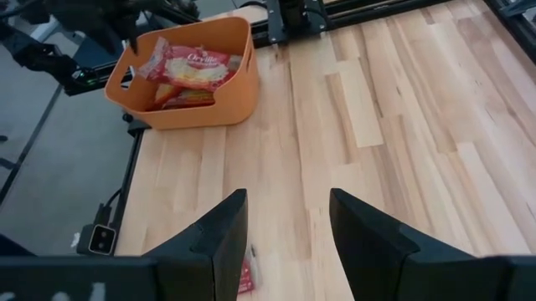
**Question:** How far left/right must the TCP travel to sit in line with the basket at [201, 115]?
**Answer:** That's 13.2 cm left.

**Question:** What advance is still needed to bring the fingertips level with the basket at [201, 115]?
**Answer:** 40.1 cm in the pointing direction.

